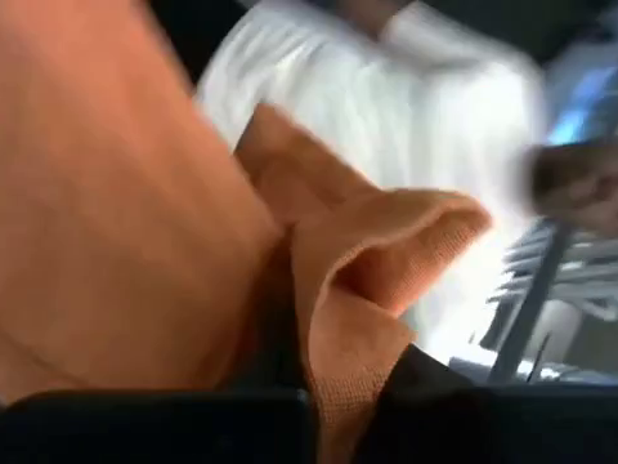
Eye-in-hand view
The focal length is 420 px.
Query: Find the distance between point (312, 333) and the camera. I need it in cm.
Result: 7.7 cm
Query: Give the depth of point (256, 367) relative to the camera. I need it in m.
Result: 0.064 m
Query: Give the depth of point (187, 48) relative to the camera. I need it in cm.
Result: 65.6 cm
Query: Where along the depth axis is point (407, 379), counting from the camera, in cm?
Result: 6.1 cm
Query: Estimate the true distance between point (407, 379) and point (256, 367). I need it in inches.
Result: 0.9 in
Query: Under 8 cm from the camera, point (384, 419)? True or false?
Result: true
